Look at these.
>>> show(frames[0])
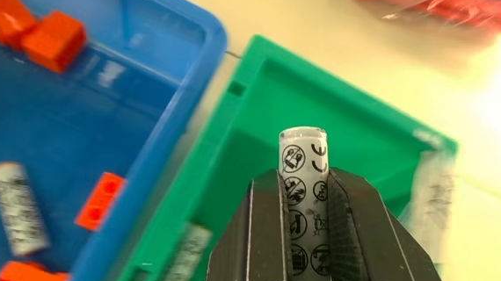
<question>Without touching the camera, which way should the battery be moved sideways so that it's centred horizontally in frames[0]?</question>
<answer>Right</answer>
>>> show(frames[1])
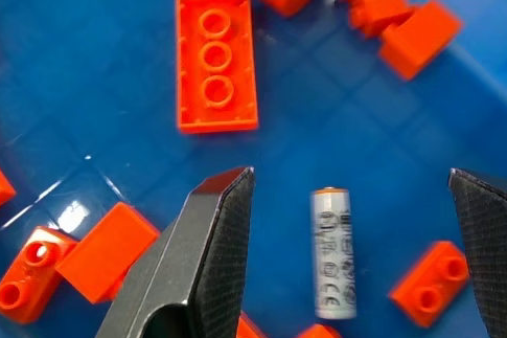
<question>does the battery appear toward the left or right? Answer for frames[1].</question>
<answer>Right</answer>
